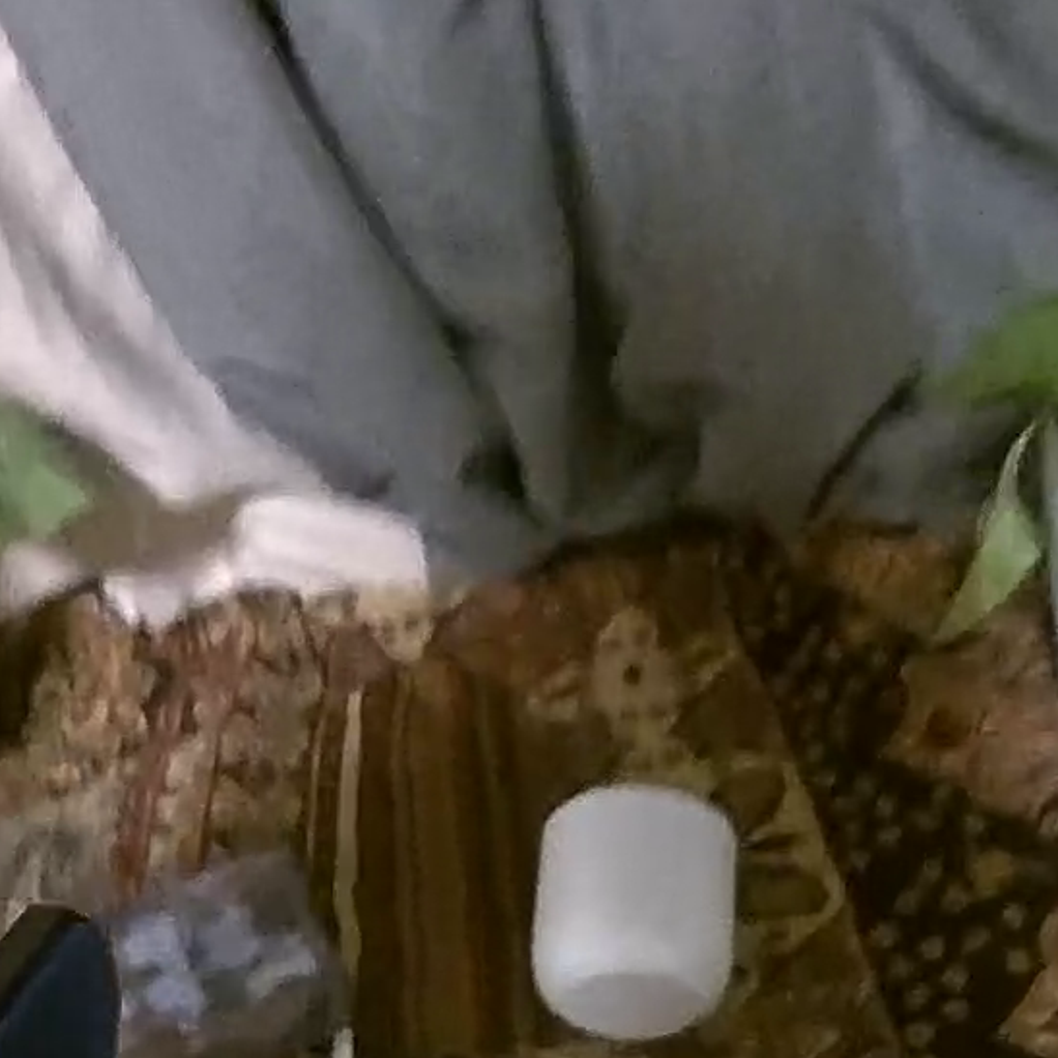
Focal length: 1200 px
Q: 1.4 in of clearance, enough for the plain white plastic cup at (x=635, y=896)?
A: No
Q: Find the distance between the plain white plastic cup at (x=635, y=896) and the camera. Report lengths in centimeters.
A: 36.6 cm
